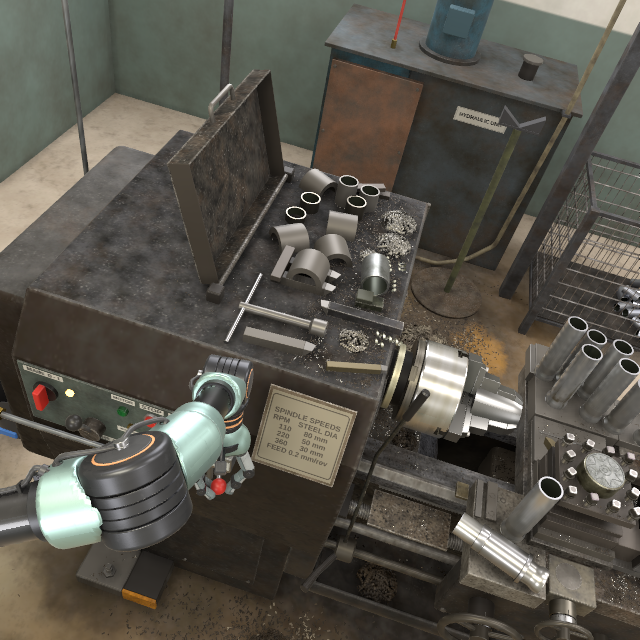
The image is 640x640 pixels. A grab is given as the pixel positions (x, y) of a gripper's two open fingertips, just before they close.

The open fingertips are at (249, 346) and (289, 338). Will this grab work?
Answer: Yes

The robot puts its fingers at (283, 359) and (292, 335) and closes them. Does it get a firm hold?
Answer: Yes

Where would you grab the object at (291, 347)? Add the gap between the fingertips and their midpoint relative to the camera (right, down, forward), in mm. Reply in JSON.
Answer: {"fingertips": [[264, 355], [278, 331]], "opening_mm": 68, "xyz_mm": [-94, 45, 1150]}

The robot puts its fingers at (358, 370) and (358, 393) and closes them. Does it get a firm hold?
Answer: No

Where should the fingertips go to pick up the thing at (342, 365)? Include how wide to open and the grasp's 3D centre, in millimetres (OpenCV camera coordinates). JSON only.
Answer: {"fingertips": [[356, 357], [356, 382]], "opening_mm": 61, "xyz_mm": [69, 95, 1143]}

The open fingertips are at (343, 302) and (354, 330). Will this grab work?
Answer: Yes

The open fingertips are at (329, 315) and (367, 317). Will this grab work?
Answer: No

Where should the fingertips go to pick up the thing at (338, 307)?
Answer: [[366, 333], [375, 311]]

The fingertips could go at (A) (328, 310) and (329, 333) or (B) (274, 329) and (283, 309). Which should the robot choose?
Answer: B

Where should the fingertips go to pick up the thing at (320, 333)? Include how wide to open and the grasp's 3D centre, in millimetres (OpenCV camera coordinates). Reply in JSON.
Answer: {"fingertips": [[278, 308], [279, 331]], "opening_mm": 65, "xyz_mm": [-83, 0, 1196]}

